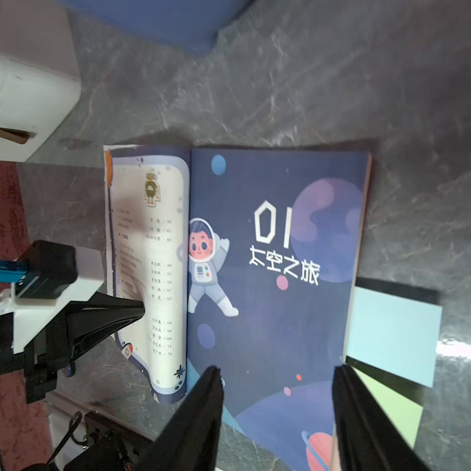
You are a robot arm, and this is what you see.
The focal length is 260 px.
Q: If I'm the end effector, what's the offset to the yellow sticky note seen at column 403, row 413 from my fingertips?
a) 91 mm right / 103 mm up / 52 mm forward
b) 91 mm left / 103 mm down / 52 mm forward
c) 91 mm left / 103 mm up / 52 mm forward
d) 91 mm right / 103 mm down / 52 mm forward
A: d
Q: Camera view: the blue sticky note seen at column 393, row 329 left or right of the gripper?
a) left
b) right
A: b
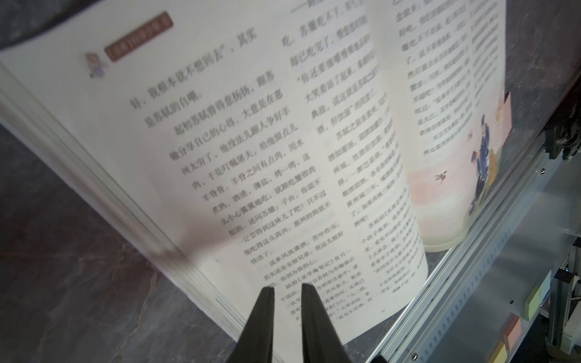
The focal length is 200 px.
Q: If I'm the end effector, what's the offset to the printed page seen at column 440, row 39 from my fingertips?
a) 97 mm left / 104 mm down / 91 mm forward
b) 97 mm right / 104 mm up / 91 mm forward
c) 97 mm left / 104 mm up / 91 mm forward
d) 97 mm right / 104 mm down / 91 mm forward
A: b
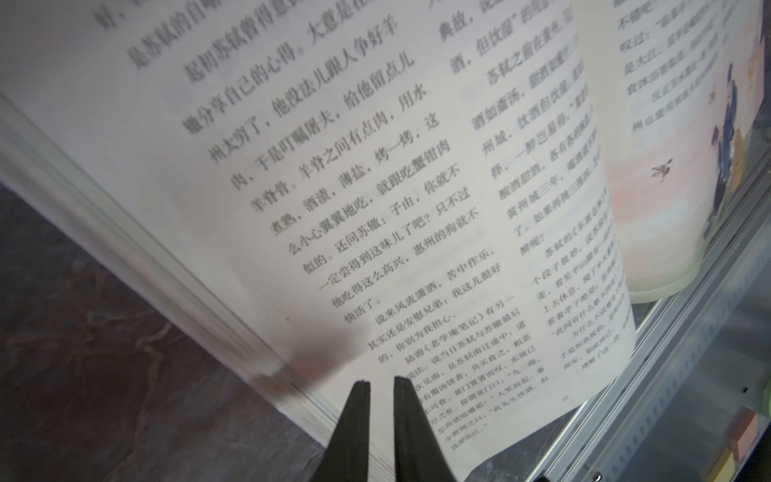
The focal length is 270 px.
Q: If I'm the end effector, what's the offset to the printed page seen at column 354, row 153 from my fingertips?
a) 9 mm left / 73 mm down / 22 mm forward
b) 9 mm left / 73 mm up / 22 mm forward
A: b
